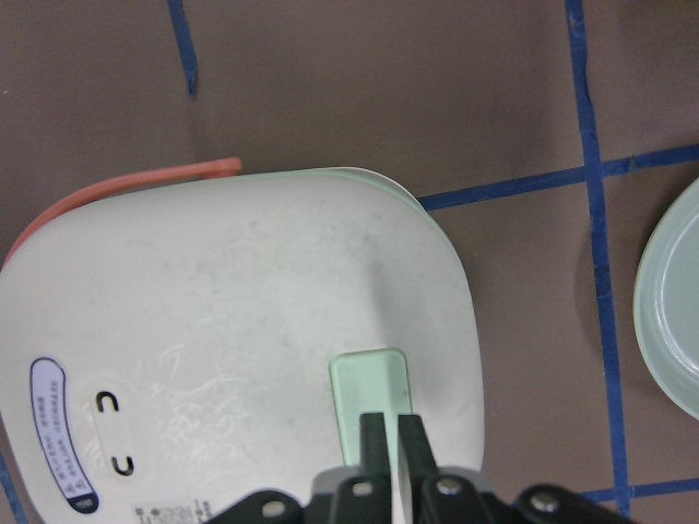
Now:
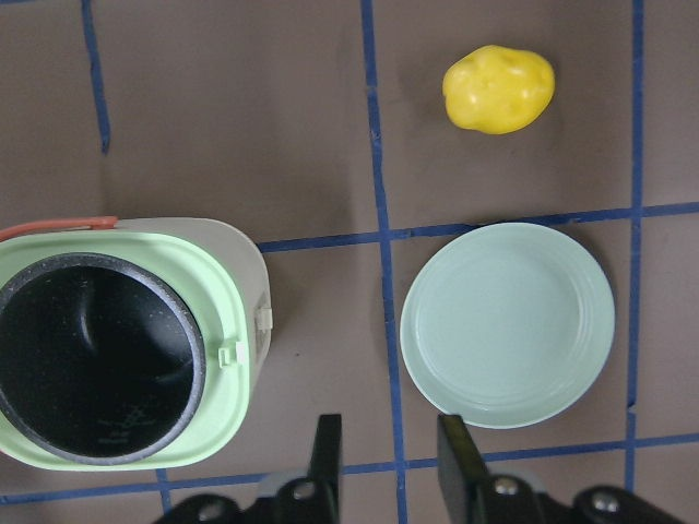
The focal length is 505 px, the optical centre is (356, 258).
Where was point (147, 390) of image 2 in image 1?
hidden
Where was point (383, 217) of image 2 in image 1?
[591, 145]
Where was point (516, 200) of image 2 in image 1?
out of view
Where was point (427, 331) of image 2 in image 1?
[668, 305]
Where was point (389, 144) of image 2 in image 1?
[598, 32]
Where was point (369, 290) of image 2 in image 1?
[573, 254]
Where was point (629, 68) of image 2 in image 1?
out of view
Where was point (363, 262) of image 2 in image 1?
[562, 213]
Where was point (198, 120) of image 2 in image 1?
[315, 32]
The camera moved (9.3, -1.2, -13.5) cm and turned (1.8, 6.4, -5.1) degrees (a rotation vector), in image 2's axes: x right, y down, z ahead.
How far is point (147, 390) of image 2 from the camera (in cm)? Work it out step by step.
Same point in image 1: hidden, so can't triangulate
Depth by eye ≈ 40.6 cm
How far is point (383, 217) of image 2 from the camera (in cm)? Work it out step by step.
Same point in image 1: (591, 145)
Lens distortion: small
Without the rotation = (591, 145) rotated by (-1.8, -6.4, 5.1) degrees = (532, 184)
Disparity in x = 532 - 383 = 149 px
Pixels from centre = 532 - 356 = 176 px
Depth = (focal length × move right - pixels from centre × move ahead) / disparity = (505 × 9.3 - 176 × (-13.5)) / 149 = (4696.5 - (-2376)) / 149 = 7072.5 / 149 = 47.5 cm
